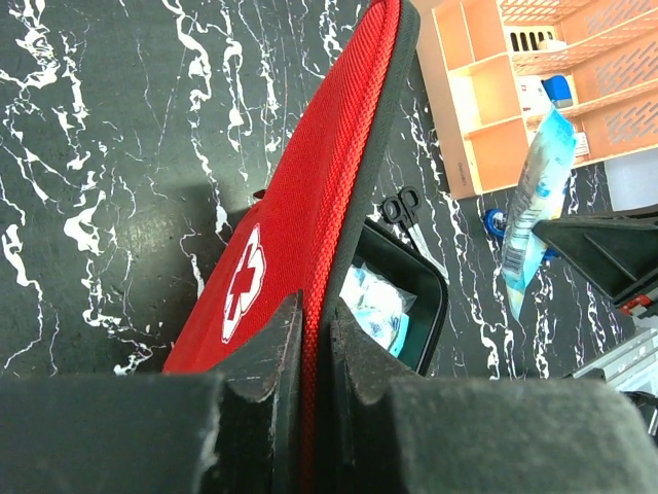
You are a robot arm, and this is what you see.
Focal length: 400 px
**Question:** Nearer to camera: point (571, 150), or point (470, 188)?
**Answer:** point (571, 150)

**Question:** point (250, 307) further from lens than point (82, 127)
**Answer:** no

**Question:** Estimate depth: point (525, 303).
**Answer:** 618 mm

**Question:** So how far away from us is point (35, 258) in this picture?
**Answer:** 341 mm

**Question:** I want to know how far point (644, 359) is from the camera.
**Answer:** 757 mm

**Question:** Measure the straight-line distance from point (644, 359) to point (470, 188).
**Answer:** 556 mm

